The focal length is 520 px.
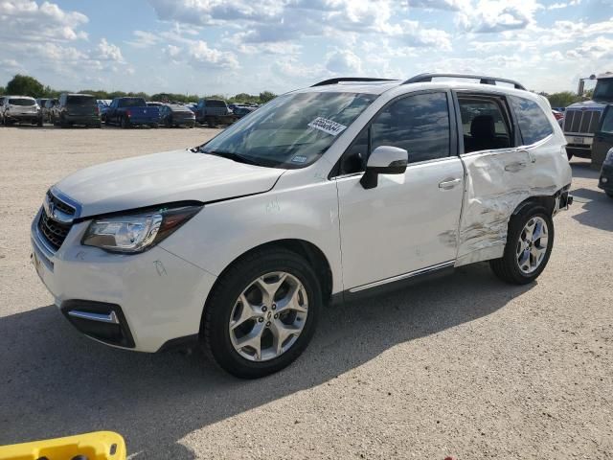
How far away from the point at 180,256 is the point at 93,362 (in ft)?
3.92

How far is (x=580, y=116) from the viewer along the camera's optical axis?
15.4 metres

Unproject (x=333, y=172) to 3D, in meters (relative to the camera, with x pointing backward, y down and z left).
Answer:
(-3.42, -0.37, -0.18)

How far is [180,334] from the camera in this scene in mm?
2926

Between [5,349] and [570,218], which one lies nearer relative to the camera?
[5,349]

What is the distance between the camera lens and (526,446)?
2.71 metres

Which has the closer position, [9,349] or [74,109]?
[9,349]

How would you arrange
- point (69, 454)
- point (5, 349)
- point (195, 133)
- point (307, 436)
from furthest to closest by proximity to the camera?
point (195, 133) > point (5, 349) > point (307, 436) > point (69, 454)

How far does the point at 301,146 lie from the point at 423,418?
190cm

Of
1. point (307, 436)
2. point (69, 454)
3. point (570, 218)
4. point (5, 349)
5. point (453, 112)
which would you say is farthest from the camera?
point (570, 218)

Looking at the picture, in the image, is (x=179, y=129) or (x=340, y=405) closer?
(x=340, y=405)

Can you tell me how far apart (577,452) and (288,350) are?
1.70m

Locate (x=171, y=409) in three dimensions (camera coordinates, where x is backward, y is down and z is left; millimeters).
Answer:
(-2969, 1022, 766)

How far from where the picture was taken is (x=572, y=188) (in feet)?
36.7

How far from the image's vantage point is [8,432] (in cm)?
272

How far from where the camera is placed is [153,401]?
3.05 meters

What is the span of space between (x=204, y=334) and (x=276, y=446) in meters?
0.75

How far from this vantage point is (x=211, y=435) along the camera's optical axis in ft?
9.02

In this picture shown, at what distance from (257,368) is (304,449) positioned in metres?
0.70

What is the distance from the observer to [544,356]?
3.64 meters

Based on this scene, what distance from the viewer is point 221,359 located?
3.10m

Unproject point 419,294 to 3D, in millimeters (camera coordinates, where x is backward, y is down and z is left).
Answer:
(-4734, 587, -1022)

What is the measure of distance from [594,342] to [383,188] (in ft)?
6.50
